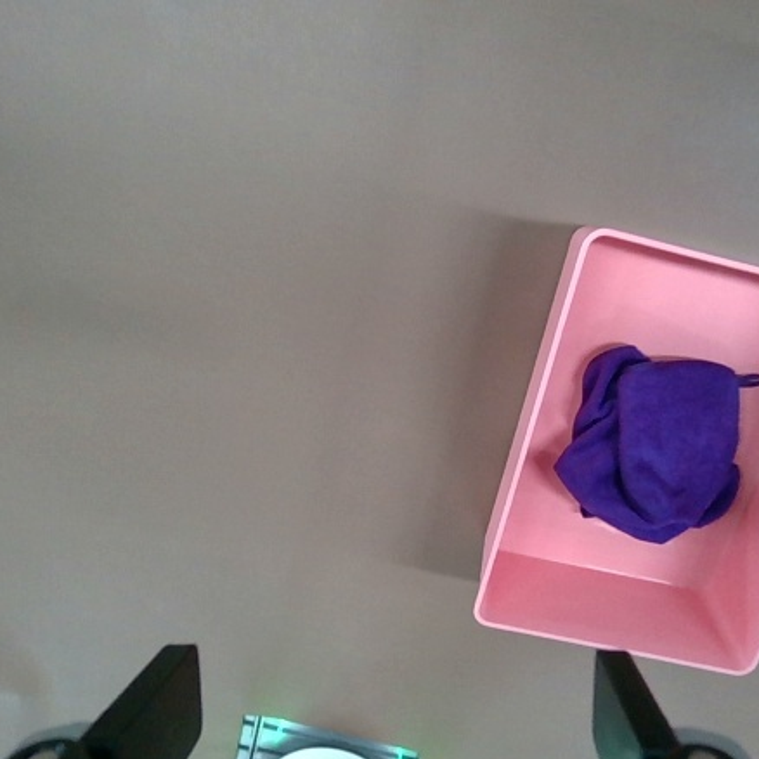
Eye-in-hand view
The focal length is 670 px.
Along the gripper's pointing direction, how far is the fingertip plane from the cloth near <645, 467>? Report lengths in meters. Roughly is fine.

0.38

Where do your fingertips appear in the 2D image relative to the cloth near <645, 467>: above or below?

below

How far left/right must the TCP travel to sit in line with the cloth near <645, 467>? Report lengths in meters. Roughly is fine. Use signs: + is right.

+0.18

